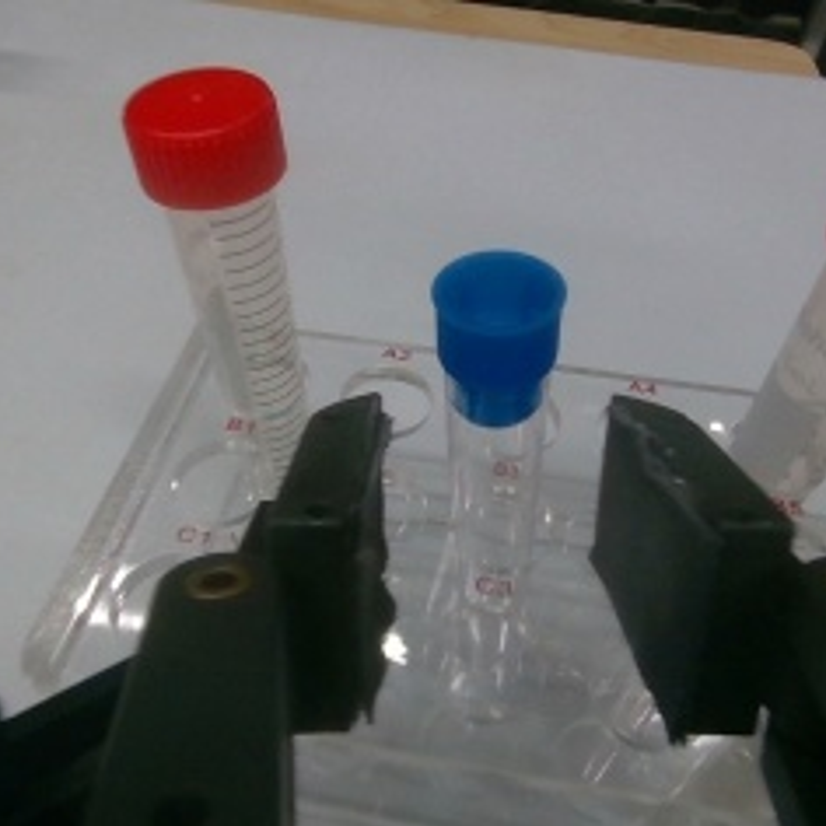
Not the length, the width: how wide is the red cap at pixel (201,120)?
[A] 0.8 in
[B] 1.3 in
A
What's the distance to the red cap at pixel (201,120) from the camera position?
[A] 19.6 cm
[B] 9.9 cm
B
